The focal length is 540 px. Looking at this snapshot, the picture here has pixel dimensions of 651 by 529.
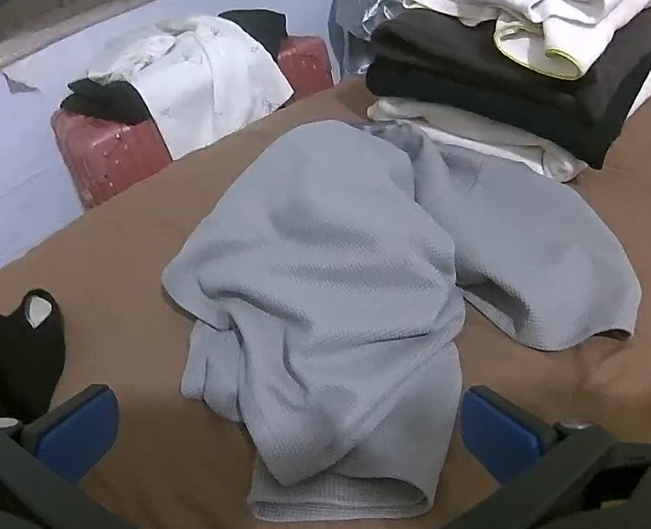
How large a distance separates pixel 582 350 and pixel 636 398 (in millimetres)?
67

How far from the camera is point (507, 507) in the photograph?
7.3 cm

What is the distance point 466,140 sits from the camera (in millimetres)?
625

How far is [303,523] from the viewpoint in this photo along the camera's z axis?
0.360 meters

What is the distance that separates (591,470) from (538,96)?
519mm

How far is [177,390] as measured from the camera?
47.9cm

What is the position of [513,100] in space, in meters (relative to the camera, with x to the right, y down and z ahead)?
(0.201, -0.174, 0.544)

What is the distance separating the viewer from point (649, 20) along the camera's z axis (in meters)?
0.569

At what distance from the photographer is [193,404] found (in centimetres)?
46.3

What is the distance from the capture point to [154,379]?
1.622 feet

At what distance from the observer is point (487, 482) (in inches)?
14.19

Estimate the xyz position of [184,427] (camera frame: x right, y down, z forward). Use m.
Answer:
(-0.119, 0.139, 0.445)

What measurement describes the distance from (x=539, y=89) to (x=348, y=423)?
0.382 m

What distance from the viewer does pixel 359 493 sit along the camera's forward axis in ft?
1.223

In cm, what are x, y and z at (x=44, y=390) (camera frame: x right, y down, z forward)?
(-27.7, 12.4, 48.4)

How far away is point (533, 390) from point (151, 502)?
1.040ft
